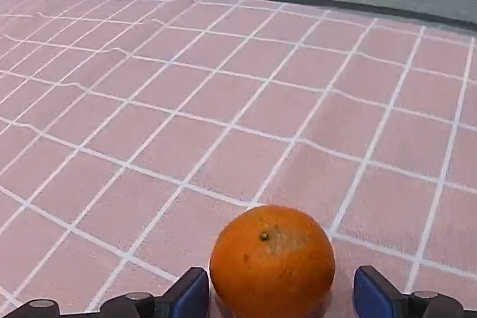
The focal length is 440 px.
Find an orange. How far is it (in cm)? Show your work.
Location: (272, 265)
Edges: (209, 265), (335, 265)
Size in pixels = 335 - 209 = 126 px
Actual size ~ 4.2 cm
Distance = focal length * actual size / size in pixels = 440 * 4.2 / 126 = 14.7 cm
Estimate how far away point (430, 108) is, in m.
0.240
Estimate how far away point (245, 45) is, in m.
0.303
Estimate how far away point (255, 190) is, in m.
0.205
